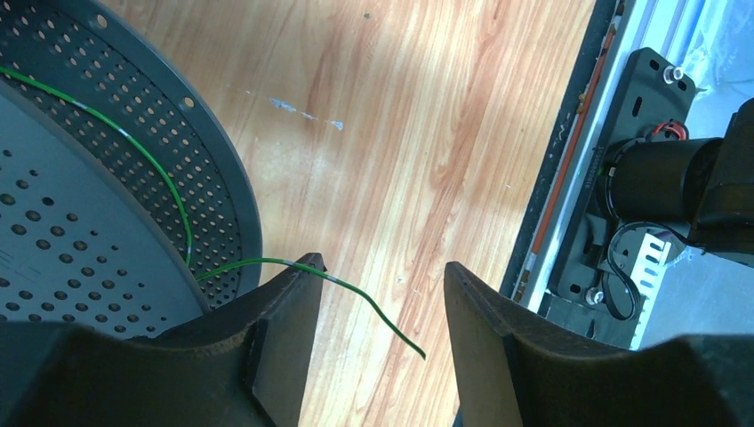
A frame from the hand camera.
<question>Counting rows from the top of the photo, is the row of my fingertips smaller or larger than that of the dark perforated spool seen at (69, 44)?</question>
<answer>larger</answer>
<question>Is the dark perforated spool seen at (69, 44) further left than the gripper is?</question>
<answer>yes</answer>
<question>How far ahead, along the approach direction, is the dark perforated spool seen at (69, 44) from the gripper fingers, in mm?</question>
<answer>27mm</answer>
